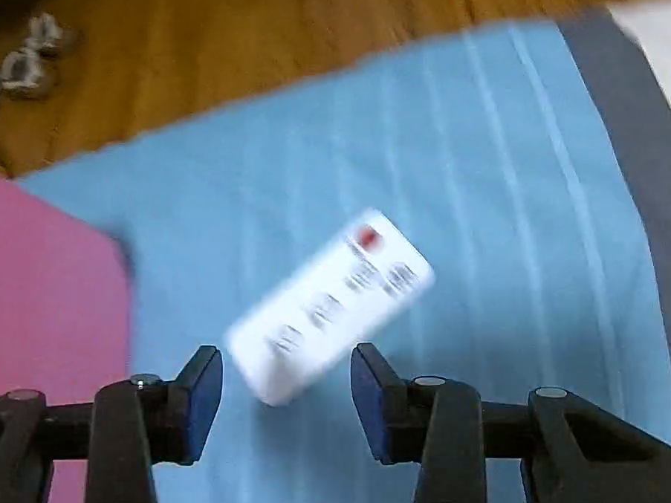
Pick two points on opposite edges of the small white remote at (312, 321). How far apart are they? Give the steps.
Real size: about 8.8 cm
Opposite edges: (245, 379), (407, 240)
Apparent size = sqrt((407 - 245)^2 + (379 - 240)^2) = 213 px
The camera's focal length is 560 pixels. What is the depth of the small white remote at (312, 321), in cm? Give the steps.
Distance = focal length * real size / apparent size = 560 * 8.8 / 213 = 23.1 cm
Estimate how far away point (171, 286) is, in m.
0.265
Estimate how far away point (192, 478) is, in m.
0.222
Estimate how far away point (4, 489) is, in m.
0.057
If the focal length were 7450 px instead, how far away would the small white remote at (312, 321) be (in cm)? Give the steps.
Distance = focal length * real size / apparent size = 7450 * 8.8 / 213 = 307.8 cm
